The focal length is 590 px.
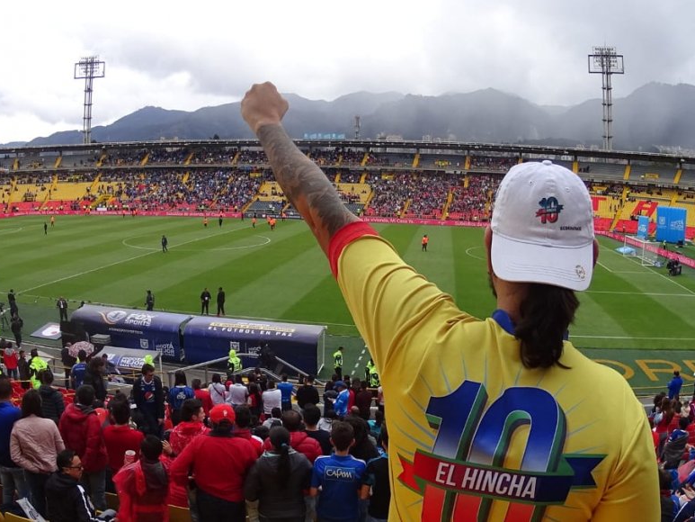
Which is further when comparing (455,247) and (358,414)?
(455,247)

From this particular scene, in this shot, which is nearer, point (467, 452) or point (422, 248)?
point (467, 452)

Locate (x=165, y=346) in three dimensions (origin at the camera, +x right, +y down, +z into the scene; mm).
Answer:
(-6151, 2875, 19790)

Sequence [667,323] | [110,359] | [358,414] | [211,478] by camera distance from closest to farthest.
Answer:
[211,478] → [358,414] → [110,359] → [667,323]

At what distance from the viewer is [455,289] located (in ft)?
97.1

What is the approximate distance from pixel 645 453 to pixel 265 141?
1.66m

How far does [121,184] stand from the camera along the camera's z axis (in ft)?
248

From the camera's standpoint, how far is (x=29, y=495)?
6308mm

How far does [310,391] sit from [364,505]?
411 centimetres

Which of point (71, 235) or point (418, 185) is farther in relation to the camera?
point (418, 185)

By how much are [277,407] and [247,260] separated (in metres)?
26.2

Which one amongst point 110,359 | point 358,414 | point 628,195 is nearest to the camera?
point 358,414

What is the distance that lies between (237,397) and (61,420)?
4390 mm

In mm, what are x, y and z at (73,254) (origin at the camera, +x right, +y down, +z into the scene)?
(-17621, -432, 37355)

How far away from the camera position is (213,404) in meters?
10.5

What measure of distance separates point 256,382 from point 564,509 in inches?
477

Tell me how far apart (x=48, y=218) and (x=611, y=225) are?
184 ft

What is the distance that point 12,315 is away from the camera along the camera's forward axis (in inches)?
892

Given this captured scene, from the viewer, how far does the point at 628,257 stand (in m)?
41.0

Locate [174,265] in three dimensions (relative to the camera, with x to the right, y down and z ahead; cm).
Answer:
(-995, 29, 3369)

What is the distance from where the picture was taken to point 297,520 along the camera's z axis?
517 cm

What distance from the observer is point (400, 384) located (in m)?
1.63

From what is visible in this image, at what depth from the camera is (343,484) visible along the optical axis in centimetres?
497
